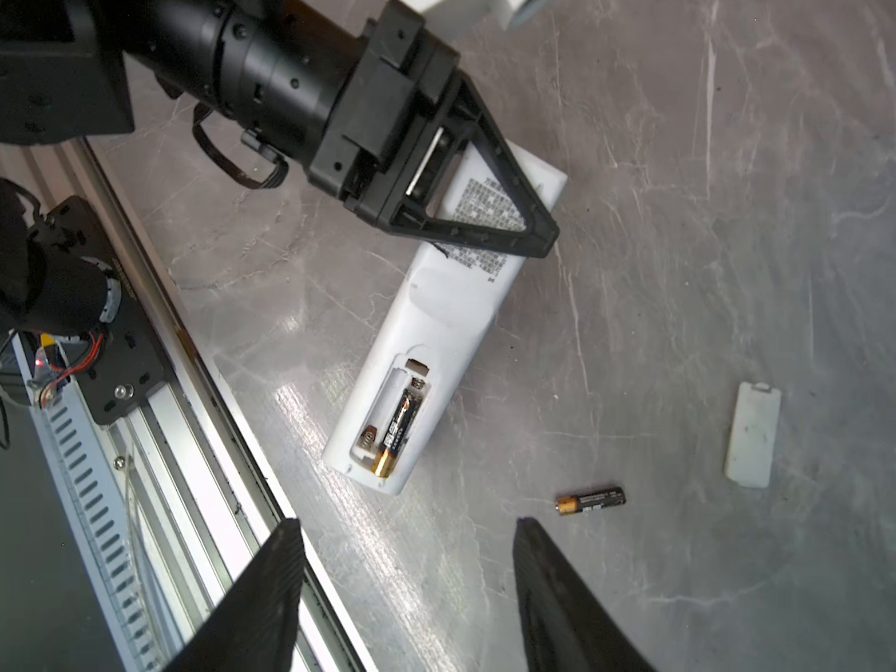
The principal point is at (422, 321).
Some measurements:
- position of the loose battery wrt camera, x right, y down, z forward, units m?
= 0.115, 0.111, 0.251
- Report the vector from the camera to the remote control as three numbers in m, with axes x right, y down, z forward.
= 0.014, 0.000, 0.189
